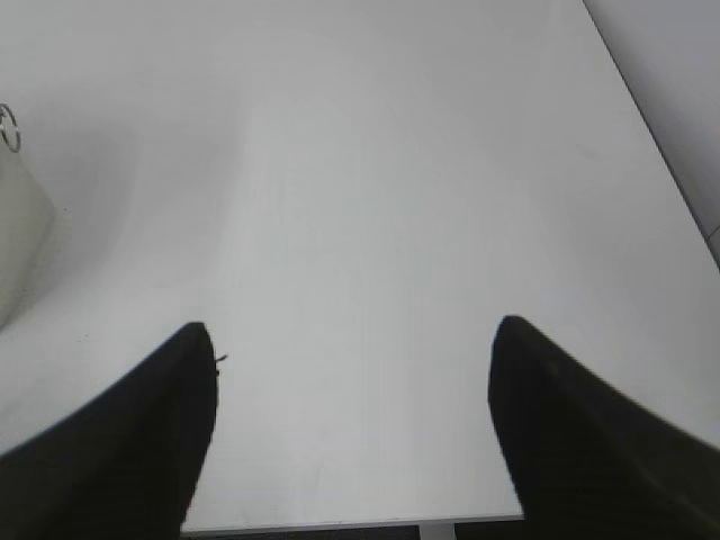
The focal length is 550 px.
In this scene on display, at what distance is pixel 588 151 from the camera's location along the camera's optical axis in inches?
18.41

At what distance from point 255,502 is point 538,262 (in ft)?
0.807

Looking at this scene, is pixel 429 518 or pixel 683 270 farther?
pixel 683 270

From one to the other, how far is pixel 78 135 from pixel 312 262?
0.236 m

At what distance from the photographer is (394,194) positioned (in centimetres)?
43.6

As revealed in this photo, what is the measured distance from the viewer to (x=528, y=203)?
0.434 metres

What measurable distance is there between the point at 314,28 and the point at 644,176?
0.338 metres

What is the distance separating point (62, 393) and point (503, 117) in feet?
1.305

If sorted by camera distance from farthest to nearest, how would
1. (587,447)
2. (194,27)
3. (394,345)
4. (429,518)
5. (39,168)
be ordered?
(194,27) > (39,168) > (394,345) > (429,518) > (587,447)

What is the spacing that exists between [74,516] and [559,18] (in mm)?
626

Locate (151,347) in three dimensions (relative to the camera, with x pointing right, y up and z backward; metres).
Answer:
(-0.136, -0.063, -0.358)

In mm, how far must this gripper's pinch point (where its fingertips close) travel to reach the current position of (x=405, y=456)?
224

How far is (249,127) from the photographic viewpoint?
475 mm

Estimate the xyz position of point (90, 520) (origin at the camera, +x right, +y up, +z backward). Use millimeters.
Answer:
(-32, -32, -66)

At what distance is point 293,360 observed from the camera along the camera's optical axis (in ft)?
1.163

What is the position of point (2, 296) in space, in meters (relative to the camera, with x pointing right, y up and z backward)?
(-0.231, -0.030, -0.357)

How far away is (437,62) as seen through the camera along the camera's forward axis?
20.90 inches

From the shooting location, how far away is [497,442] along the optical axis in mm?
328

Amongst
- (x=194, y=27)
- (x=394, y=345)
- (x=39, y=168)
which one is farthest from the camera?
(x=194, y=27)

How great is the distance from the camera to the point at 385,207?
42.8 centimetres

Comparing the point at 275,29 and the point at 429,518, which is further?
the point at 275,29

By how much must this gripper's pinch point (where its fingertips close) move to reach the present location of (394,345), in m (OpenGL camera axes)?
(0.022, -0.038, -0.240)

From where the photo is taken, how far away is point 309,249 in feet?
1.326

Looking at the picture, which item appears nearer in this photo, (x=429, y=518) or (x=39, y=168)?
(x=429, y=518)

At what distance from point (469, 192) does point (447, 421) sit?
0.185 m

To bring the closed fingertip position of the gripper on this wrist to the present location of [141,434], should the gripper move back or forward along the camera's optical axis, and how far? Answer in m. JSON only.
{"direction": "back", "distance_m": 0.039}

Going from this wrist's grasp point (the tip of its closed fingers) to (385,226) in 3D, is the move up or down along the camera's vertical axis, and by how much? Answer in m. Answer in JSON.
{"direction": "up", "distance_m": 0.043}
